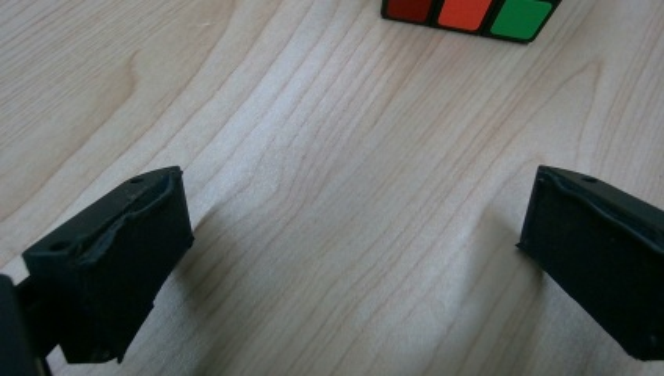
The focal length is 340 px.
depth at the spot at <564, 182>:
7.2 cm
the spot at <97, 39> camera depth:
12.3 cm
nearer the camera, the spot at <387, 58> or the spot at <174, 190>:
The spot at <174, 190>
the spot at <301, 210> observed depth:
9.9 cm
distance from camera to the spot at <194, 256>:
9.4 cm
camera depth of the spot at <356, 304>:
8.9 cm
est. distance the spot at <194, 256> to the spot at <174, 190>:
2.4 cm
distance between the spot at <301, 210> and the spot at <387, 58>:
6.4 cm
